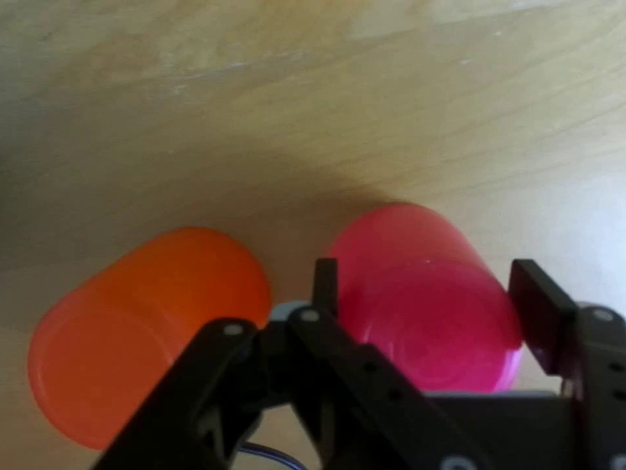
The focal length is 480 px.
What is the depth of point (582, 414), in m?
0.082
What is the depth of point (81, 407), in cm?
15.4
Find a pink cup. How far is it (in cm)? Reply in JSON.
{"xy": [424, 302], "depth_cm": 14.6}
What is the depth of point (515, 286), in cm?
15.9
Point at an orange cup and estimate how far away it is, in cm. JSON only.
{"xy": [114, 333], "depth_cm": 15.0}
